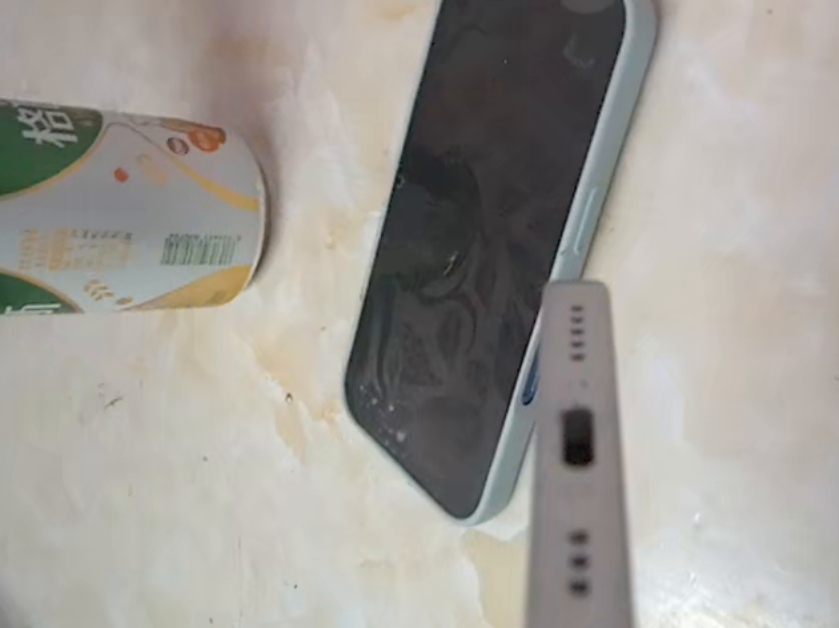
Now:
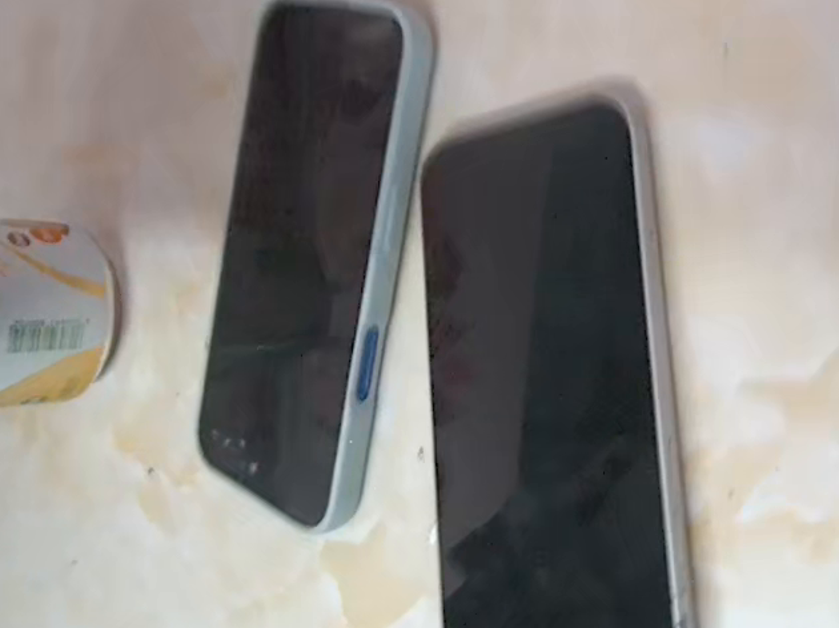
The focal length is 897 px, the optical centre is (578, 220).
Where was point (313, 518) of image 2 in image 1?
[460, 508]
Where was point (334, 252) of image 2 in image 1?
[511, 225]
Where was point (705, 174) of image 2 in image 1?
out of view
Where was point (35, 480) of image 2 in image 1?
[173, 368]
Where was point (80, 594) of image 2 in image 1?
[210, 491]
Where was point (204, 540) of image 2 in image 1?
[339, 482]
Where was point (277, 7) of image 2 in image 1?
out of view
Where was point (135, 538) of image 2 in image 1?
[268, 456]
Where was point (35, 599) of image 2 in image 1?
[166, 481]
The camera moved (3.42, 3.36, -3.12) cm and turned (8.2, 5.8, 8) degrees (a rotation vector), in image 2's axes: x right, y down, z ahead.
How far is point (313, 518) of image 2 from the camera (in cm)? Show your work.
Same point in image 1: (460, 508)
Lens distortion: small, but non-square pixels can throw off triangulation
Depth ≈ 26.5 cm
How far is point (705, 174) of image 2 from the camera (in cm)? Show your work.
Same point in image 1: out of view, so can't triangulate
Depth ≈ 20.9 cm
